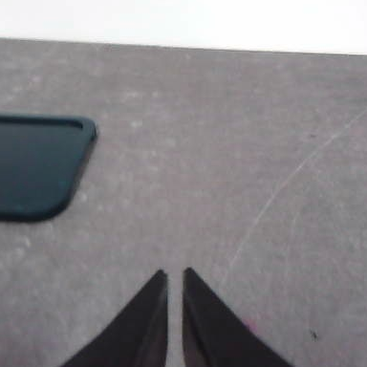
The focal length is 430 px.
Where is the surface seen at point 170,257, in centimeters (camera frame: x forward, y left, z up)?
(29.4, 0.9, -5.1)

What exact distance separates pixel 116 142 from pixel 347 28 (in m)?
0.447

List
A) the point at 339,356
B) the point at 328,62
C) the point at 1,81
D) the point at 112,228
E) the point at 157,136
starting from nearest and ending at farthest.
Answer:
the point at 339,356 < the point at 112,228 < the point at 157,136 < the point at 1,81 < the point at 328,62

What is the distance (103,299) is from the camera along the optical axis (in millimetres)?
262

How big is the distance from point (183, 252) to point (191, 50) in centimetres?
45.4

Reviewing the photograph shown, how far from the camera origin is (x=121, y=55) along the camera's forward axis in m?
0.636

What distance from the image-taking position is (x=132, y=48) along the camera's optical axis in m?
0.669

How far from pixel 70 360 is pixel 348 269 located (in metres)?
0.255

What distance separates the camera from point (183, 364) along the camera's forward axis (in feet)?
0.750

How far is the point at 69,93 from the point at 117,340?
46.8cm

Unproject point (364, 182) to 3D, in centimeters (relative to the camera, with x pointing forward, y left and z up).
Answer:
(38.5, -15.9, 0.1)

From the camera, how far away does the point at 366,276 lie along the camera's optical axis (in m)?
0.290

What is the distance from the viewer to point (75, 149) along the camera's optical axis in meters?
0.395

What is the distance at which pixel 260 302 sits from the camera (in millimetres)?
266

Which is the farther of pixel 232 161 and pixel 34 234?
pixel 232 161

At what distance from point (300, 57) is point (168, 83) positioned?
0.234 m

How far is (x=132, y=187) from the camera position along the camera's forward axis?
362 mm

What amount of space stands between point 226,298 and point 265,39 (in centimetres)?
51.8

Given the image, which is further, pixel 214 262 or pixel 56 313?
pixel 214 262

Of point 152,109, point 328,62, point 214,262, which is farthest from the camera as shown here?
point 328,62

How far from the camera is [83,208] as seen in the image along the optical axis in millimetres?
334

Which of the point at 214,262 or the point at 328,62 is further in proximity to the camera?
the point at 328,62

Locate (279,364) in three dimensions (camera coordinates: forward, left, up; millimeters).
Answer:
(76, -17, -32)
